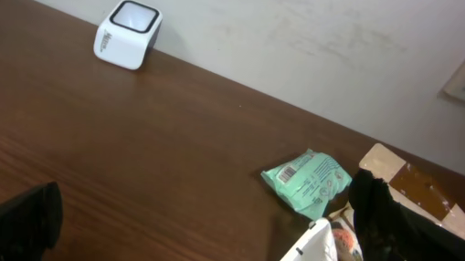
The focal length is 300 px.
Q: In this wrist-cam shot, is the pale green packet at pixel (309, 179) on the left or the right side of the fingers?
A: right
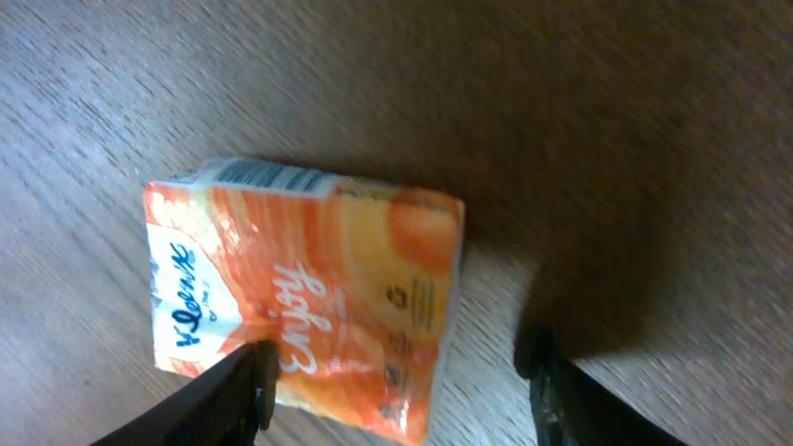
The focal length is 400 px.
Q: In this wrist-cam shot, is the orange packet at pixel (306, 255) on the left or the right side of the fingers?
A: left
